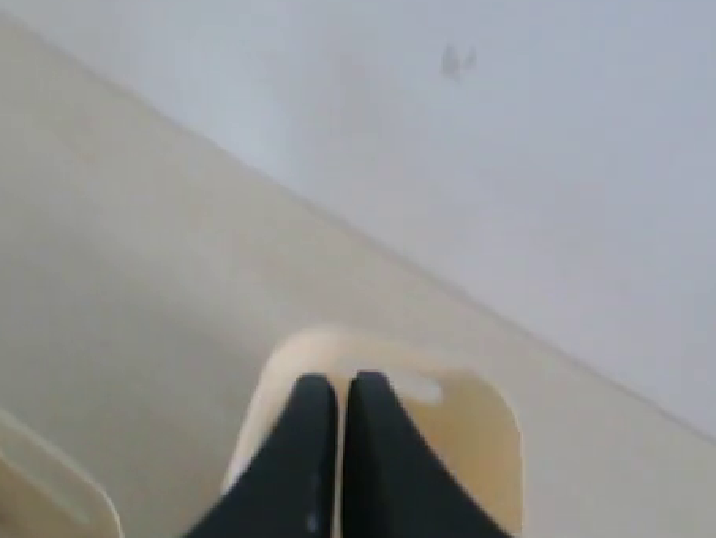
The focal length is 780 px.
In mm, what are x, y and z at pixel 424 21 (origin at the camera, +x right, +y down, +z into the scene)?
(52, -194, 602)

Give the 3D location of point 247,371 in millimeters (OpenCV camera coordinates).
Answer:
(-98, 90, 696)

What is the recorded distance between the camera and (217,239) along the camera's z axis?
2.595ft

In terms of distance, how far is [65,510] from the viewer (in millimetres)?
491

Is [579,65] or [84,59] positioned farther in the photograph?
[84,59]

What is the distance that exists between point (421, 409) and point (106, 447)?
25.6cm

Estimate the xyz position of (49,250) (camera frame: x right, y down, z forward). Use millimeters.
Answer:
(-295, -18, 747)

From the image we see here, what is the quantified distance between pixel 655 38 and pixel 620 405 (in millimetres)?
360

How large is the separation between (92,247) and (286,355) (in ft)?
1.001

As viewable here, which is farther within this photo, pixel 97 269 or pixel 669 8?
pixel 97 269

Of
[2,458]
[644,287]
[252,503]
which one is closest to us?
[252,503]

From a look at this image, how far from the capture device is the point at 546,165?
2.065 ft

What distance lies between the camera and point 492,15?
0.570 m

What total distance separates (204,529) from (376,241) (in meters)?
0.718

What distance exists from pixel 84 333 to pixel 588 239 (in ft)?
1.460

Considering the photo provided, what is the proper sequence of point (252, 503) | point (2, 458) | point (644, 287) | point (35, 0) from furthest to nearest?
point (35, 0)
point (644, 287)
point (2, 458)
point (252, 503)

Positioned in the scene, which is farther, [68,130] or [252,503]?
[68,130]

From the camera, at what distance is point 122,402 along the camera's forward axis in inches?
25.88

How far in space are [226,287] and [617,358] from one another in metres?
0.370

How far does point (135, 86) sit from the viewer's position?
0.852 meters

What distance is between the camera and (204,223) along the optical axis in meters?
0.802

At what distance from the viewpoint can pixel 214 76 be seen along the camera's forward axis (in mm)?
770

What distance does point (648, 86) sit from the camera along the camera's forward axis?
543 millimetres
